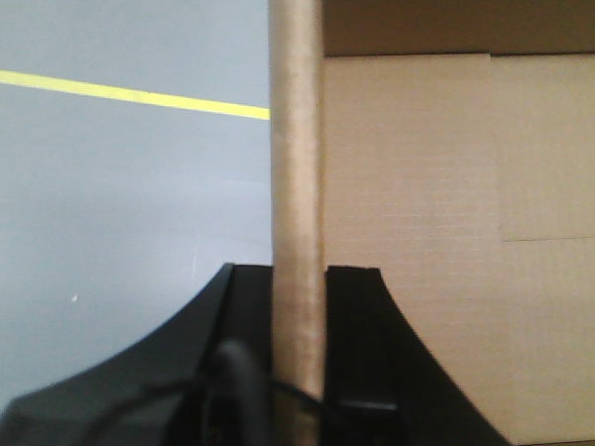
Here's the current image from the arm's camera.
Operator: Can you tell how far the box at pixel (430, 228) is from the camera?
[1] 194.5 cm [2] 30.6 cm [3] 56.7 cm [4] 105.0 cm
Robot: 2
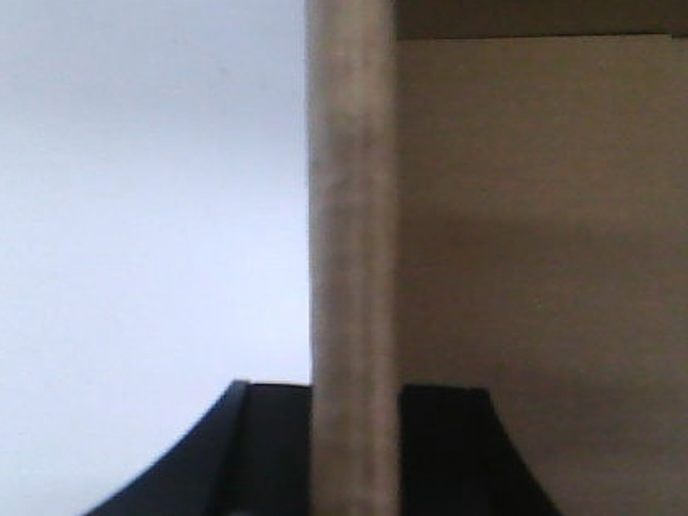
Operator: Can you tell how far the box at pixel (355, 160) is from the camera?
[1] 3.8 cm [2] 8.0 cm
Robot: 2
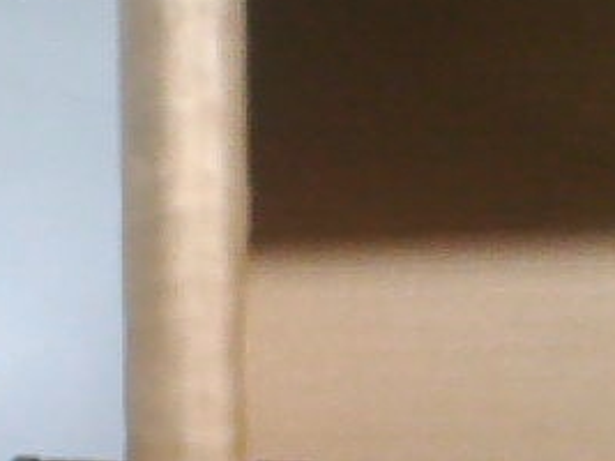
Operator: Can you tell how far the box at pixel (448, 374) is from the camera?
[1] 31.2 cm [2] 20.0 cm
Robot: 1
